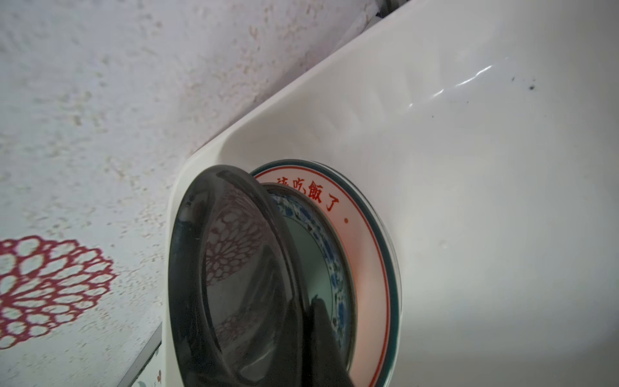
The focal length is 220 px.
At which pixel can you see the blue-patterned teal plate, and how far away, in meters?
[334,261], 0.129 meters

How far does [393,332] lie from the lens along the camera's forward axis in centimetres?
11.7

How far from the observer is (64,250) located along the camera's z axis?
0.22 meters

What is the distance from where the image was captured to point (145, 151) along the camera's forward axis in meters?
0.20

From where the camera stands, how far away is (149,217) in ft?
0.82

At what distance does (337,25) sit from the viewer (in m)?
0.24

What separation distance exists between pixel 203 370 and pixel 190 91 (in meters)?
0.20

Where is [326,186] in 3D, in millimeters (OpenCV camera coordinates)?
(13, -1, 153)

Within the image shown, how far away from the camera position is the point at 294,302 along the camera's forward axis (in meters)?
0.09

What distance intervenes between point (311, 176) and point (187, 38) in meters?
0.14

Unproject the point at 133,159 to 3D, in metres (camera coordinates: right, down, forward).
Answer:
(-0.163, -0.025, 0.202)

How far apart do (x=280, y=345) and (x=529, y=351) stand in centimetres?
15.0

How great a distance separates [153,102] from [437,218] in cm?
24.4

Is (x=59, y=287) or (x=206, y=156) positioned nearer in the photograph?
(x=206, y=156)

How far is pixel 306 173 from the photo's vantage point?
0.536 ft

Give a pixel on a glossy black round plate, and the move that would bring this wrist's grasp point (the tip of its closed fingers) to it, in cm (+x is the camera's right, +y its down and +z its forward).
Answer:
(234, 268), offset (-4.5, -0.3, 4.4)

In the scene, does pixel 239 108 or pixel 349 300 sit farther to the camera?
pixel 239 108

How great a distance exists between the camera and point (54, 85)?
14.5cm

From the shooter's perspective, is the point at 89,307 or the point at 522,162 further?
the point at 89,307
